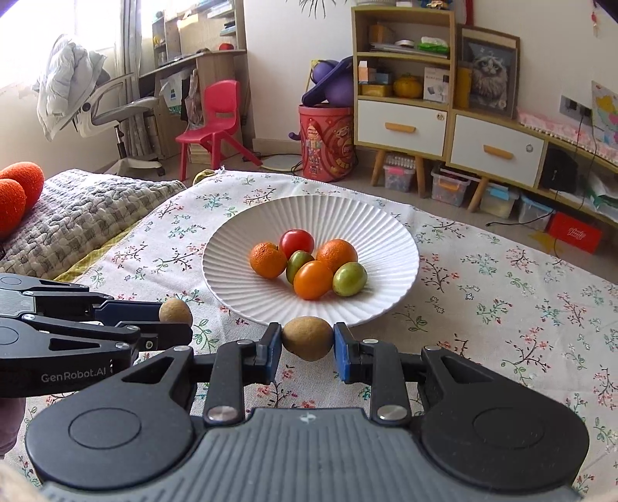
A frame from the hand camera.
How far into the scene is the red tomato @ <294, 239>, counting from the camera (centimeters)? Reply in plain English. The camera sees the red tomato @ <294, 239> at a depth of 29.7 cm.
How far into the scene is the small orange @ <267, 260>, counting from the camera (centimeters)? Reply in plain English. The camera sees the small orange @ <267, 260> at a depth of 26.6 cm.
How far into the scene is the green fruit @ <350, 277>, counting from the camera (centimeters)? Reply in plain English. The camera sees the green fruit @ <350, 277> at a depth of 24.1 cm.
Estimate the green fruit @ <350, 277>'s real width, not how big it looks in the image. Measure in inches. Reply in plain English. A grasp on the green fruit @ <350, 277> requires a jaw opening of about 1.3 in.
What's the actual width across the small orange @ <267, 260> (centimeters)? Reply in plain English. The estimated width of the small orange @ <267, 260> is 3.6 cm.
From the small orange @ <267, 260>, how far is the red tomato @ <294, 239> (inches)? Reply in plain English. Straight-line distance, the small orange @ <267, 260> to the red tomato @ <294, 239>: 1.8 in.
